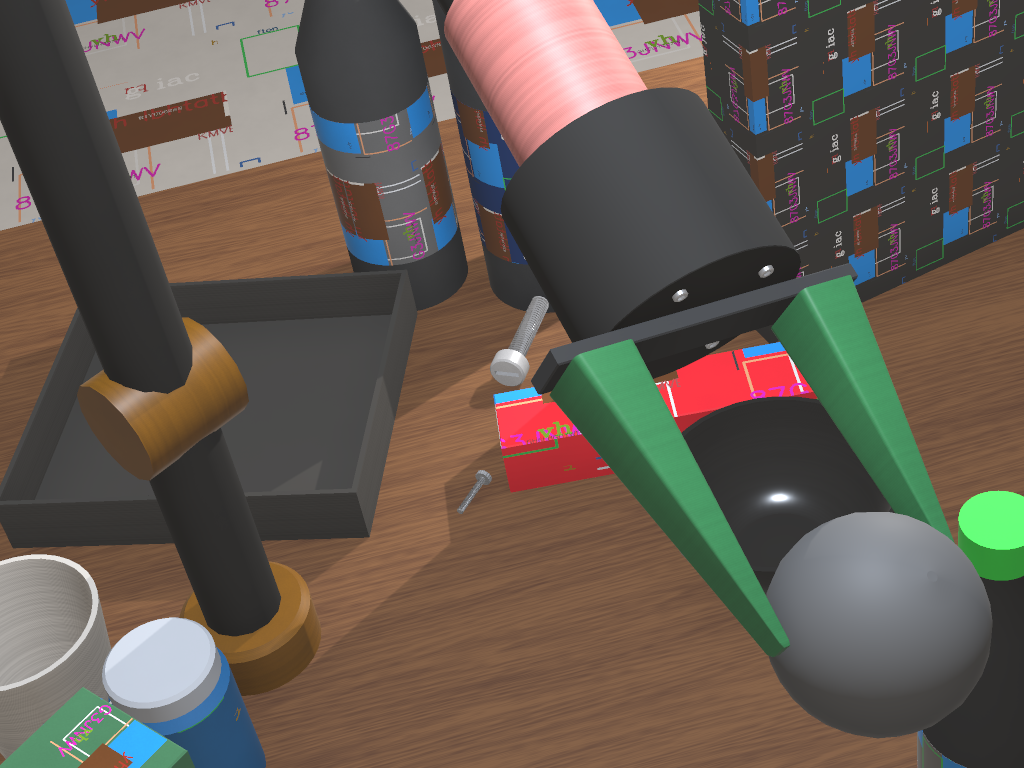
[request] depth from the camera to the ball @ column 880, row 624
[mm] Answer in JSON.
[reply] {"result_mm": 498}
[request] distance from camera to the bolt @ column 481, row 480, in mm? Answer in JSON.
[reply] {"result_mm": 1042}
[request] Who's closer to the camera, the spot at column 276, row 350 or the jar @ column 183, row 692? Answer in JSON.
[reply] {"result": "jar @ column 183, row 692"}
